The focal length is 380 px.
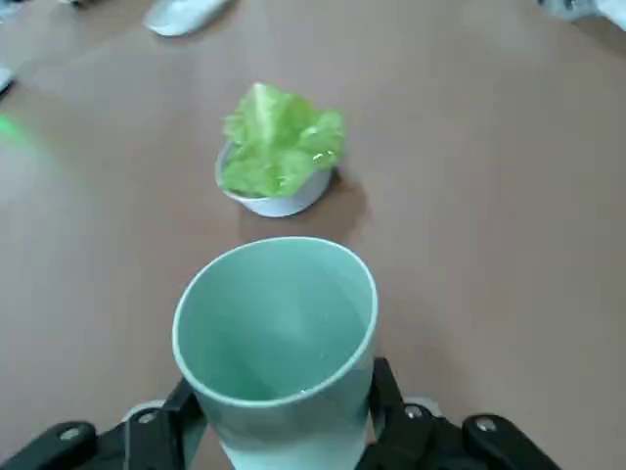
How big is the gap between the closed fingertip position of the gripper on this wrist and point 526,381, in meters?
0.17

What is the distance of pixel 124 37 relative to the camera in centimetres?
78.6

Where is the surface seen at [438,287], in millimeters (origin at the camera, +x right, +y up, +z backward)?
(96, -39, -293)

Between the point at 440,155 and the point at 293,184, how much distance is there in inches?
5.94

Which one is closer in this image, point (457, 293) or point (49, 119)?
point (457, 293)

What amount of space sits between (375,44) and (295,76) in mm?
111

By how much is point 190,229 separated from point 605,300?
0.37 m

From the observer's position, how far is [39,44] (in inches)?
37.06

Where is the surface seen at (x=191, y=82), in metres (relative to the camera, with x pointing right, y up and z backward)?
(-0.193, 0.241, -0.590)

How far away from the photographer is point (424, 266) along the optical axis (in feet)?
1.00

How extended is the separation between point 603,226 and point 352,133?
24.4 cm

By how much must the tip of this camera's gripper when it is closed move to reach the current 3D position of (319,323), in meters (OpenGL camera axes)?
(0.011, 0.017, -0.007)

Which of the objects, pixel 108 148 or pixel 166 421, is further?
pixel 108 148

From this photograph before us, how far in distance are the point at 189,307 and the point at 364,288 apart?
6.0 cm

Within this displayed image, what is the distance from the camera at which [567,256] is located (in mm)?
276

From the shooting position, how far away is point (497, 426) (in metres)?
0.09

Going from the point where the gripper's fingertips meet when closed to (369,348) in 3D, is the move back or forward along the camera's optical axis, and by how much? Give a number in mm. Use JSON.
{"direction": "back", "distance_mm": 45}

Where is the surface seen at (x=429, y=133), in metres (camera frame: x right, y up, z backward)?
(0.117, 0.104, -0.381)

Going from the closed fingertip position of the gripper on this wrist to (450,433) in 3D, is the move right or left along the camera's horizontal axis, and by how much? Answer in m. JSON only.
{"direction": "right", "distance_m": 0.045}

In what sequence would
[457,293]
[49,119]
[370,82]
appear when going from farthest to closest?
[49,119] → [370,82] → [457,293]

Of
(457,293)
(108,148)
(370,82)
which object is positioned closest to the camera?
(457,293)

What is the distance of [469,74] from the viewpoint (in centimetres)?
40.9

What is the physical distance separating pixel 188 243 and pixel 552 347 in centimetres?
33.7

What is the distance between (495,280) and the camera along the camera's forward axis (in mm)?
282

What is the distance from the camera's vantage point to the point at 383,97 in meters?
0.43

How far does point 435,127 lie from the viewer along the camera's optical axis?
15.07 inches
